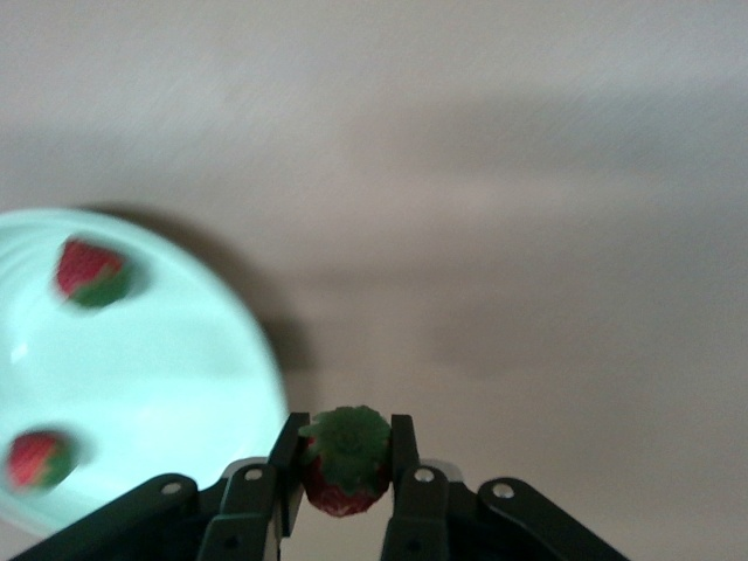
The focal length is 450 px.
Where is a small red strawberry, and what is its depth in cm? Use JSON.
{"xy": [346, 461], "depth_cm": 13.0}
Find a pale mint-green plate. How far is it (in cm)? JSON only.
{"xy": [161, 380], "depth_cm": 25.1}
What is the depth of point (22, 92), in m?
0.207
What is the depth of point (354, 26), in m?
0.191
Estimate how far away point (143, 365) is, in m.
0.249
